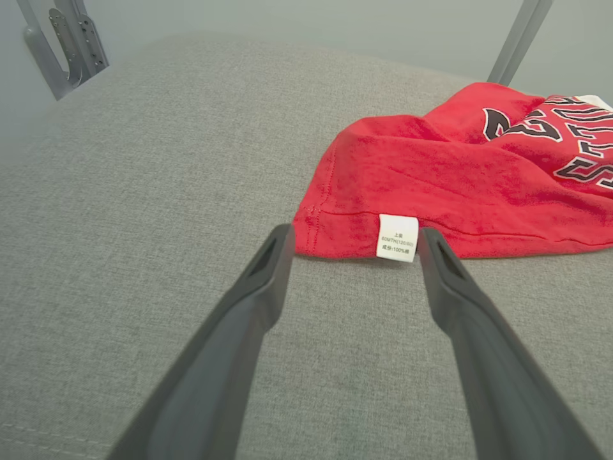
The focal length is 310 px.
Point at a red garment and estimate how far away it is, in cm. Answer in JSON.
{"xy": [536, 174], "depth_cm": 23.6}
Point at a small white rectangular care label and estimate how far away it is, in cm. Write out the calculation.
Location: (400, 227)
Endpoints: (395, 259), (399, 216)
Size in the image = sqrt((399 - 395)^2 + (259 - 216)^2) = 43 px
Physical size ≈ 2.8 cm
Distance from the camera = focal length * physical size / size in the image = 310 * 2.8 / 43 = 20.2 cm
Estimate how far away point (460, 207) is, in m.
0.228
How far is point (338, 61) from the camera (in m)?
0.389
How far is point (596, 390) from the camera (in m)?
0.178
